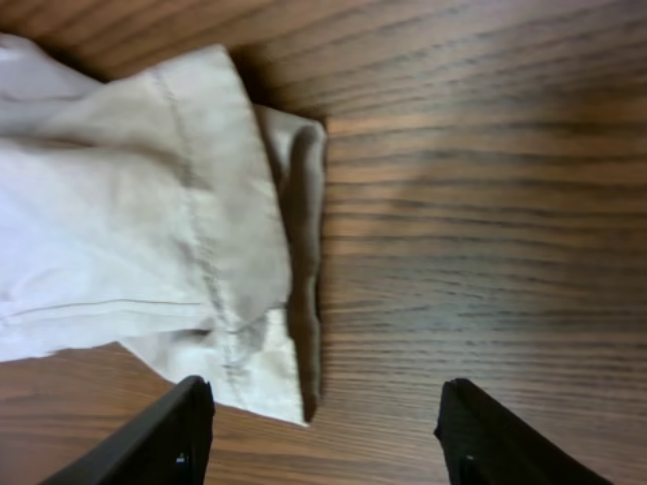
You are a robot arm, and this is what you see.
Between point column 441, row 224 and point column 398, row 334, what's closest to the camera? point column 441, row 224
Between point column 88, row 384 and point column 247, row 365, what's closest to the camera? point column 247, row 365
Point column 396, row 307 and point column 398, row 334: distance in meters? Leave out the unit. 0.013
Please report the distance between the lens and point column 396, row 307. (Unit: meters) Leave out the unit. 0.176
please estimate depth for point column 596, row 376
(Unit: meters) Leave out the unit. 0.154
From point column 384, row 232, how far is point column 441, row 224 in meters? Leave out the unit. 0.021
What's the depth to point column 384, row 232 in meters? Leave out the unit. 0.165
